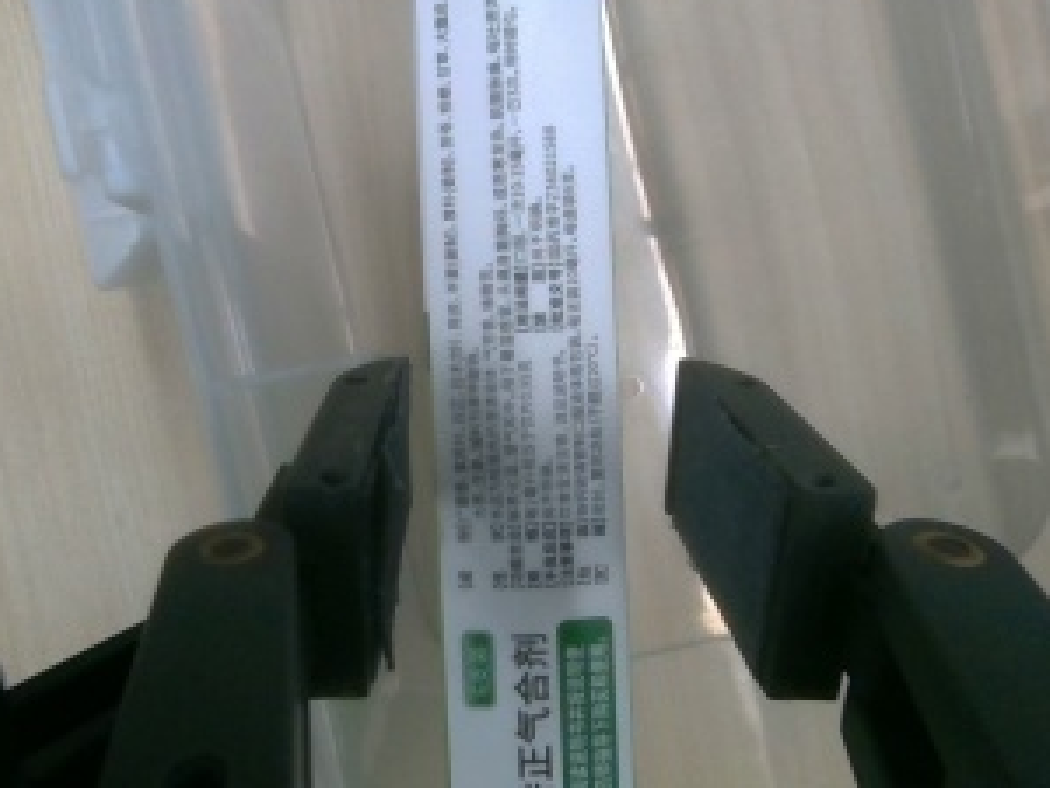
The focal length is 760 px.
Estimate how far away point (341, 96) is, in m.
0.206
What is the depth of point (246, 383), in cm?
20.8
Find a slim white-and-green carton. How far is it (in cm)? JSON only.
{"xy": [519, 299], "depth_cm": 10.9}
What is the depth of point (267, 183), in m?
0.207
